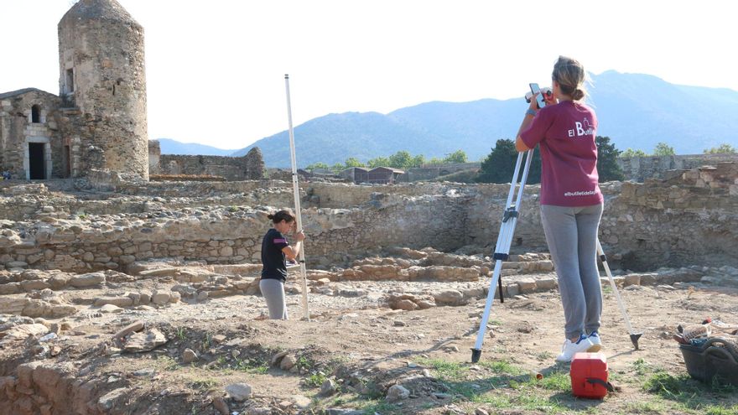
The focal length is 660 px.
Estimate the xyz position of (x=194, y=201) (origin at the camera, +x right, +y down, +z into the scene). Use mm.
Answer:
(-4590, -155, 17422)

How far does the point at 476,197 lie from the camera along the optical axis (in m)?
18.5

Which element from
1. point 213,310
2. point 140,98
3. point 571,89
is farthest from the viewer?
point 140,98

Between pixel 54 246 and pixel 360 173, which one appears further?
pixel 360 173

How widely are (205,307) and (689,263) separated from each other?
9705 mm

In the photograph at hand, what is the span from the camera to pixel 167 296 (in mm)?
9148

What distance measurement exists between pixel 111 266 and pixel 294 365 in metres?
7.44

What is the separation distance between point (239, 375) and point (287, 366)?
0.35 metres

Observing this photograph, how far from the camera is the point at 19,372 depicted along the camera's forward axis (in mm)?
5973

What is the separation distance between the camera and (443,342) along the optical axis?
5633 millimetres

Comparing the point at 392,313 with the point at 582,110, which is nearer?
the point at 582,110

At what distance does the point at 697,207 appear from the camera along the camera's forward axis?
13445 millimetres

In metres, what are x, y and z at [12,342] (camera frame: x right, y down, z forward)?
(-3.49, 1.32, 6.47)

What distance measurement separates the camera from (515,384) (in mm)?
4199

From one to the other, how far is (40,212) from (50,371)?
37.9 ft

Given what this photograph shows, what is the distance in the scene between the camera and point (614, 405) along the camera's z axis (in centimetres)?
385

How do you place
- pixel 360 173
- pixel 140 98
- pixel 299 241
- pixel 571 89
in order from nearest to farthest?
pixel 571 89
pixel 299 241
pixel 140 98
pixel 360 173

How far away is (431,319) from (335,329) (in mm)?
1601

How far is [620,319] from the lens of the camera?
6984 millimetres

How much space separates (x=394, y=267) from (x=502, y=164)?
107 ft

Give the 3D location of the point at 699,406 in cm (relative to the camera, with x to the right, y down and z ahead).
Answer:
(190, 114, 379)

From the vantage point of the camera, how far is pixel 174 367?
5270 mm

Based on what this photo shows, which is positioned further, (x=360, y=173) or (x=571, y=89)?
(x=360, y=173)
